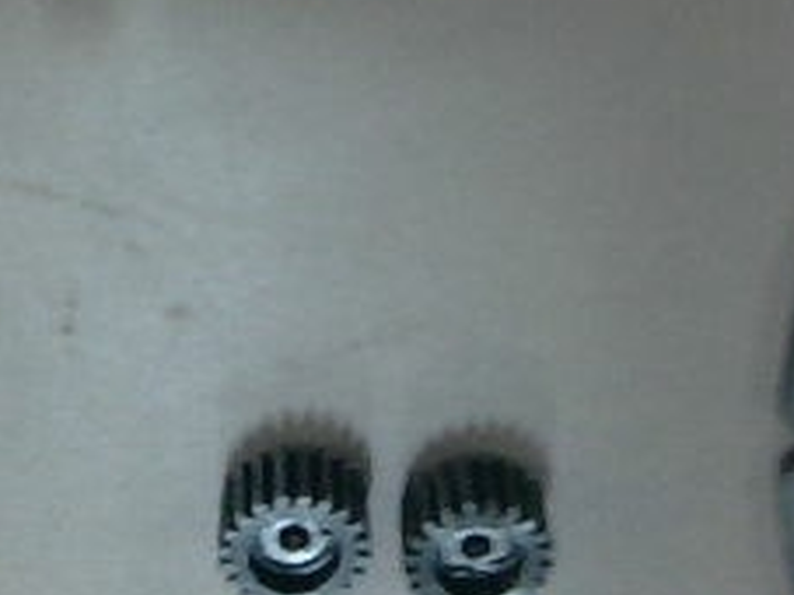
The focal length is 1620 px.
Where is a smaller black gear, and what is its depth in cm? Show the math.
Pixel: (477, 526)
Edges: (403, 533), (550, 533)
Size in pixels = 550 - 403 = 147 px
Physical size ≈ 2.0 cm
Distance from the camera = focal length × physical size / size in pixels = 1620 × 2.0 / 147 = 22.0 cm
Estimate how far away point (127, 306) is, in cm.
21.8
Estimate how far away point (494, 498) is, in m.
0.226
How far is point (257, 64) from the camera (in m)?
0.204
